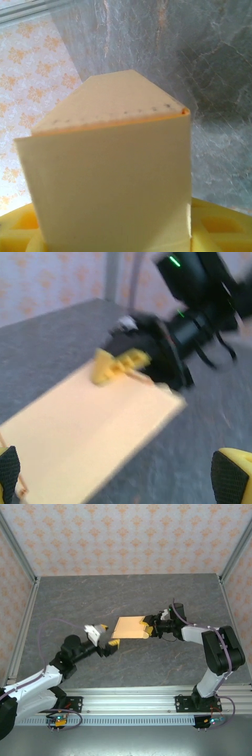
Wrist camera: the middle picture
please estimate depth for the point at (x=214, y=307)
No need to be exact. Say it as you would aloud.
two hundred ninety-six millimetres

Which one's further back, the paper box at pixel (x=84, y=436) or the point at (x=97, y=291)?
the point at (x=97, y=291)

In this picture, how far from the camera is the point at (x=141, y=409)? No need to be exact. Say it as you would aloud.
two hundred fifteen millimetres

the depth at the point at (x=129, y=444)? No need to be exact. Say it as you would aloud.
one hundred ninety-four millimetres

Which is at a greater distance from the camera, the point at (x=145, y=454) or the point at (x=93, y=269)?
the point at (x=93, y=269)

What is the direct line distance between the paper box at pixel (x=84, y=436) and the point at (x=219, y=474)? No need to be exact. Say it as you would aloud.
one hundred forty millimetres

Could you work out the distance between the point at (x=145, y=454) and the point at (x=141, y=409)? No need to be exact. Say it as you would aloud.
one hundred thirty-six millimetres

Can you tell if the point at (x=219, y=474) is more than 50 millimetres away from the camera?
yes

